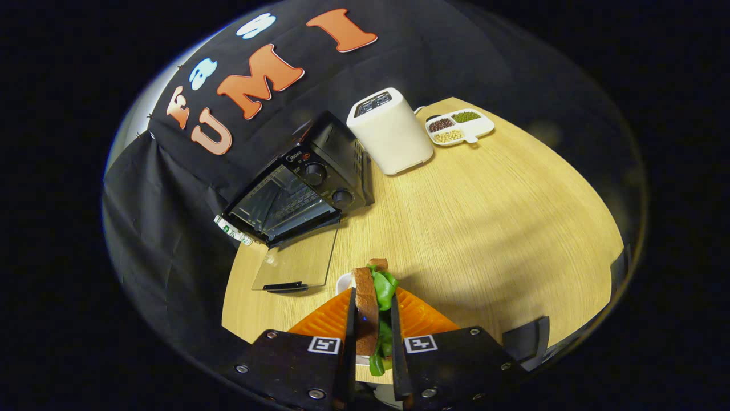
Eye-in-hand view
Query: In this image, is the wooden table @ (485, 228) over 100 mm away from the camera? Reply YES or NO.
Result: YES.
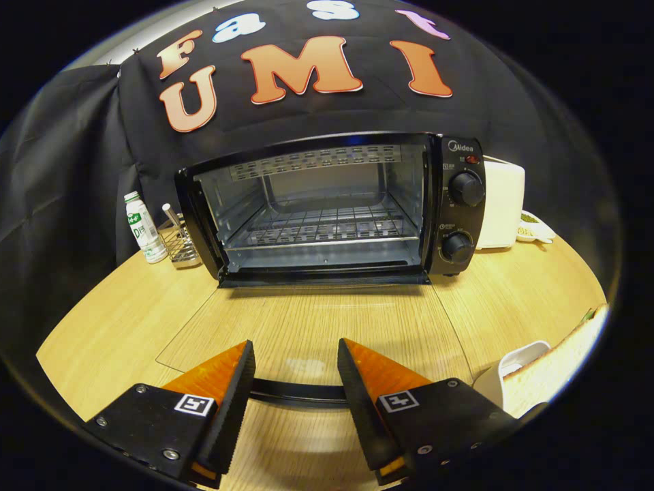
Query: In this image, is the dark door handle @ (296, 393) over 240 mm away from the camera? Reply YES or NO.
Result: NO.
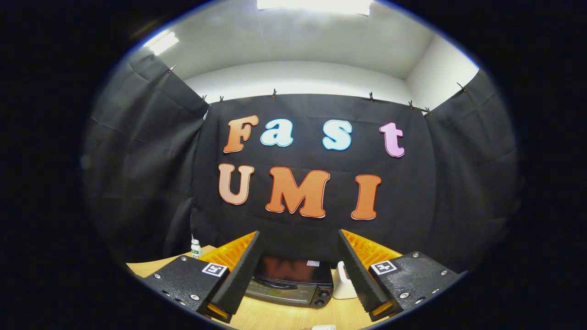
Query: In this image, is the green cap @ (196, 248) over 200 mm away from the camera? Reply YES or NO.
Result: YES.
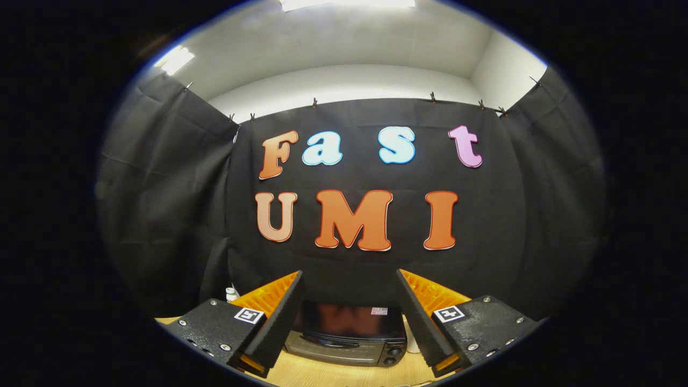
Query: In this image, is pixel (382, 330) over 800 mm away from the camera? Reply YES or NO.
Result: NO.
